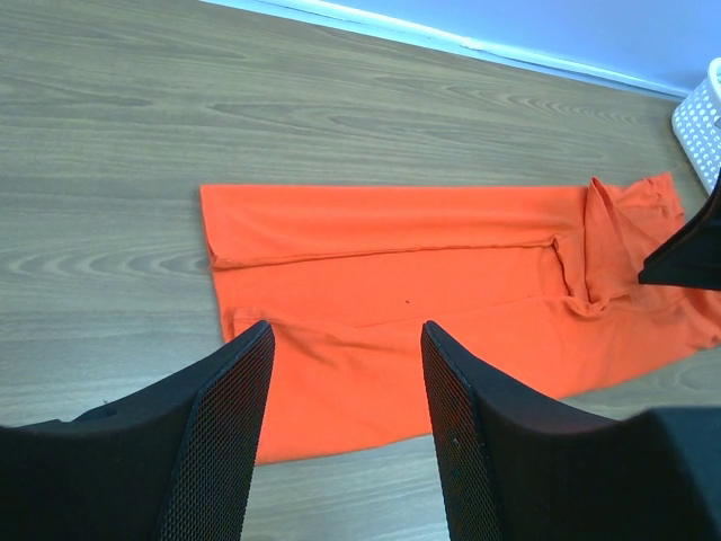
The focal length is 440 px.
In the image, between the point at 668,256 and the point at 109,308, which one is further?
the point at 668,256

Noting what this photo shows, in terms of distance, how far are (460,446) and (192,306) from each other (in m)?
0.31

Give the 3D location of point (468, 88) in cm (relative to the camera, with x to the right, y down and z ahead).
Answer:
(13.5, -24.4, 56.8)

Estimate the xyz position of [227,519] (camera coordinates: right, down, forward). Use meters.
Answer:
(-0.031, 0.055, 0.099)

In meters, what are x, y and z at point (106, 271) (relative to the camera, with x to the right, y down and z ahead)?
(-0.201, -0.004, 0.341)

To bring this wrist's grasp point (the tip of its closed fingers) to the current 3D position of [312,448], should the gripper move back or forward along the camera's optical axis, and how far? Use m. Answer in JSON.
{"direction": "forward", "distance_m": 0.188}

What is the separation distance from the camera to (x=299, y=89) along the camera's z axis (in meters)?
0.47

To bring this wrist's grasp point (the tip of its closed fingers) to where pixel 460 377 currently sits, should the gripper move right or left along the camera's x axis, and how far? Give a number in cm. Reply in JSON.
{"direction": "right", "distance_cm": 2.7}

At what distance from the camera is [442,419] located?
0.11 metres

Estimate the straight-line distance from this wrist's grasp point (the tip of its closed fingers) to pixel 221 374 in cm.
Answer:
5.9

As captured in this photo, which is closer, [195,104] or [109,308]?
[109,308]

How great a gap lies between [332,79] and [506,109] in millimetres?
237

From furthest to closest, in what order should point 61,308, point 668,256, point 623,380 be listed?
point 623,380, point 668,256, point 61,308

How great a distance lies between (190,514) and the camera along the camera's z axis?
7.9 cm

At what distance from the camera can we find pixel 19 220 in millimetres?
334

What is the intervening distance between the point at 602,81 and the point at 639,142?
0.379 feet

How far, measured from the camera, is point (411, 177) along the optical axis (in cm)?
47.9

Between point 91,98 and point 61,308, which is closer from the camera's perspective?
point 61,308

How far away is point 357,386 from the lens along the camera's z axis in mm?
366

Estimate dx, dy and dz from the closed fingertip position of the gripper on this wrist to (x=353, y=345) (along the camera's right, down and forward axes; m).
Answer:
(-0.003, 0.042, 0.226)

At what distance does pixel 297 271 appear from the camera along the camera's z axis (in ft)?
1.28

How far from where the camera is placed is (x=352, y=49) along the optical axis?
0.53 metres

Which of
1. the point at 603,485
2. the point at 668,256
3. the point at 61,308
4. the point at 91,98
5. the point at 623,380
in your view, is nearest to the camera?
the point at 603,485

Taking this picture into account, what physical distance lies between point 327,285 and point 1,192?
0.869ft

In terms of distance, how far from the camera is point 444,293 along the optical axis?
43.2 cm

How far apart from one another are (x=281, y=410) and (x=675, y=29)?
0.76 m

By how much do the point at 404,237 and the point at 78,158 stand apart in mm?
297
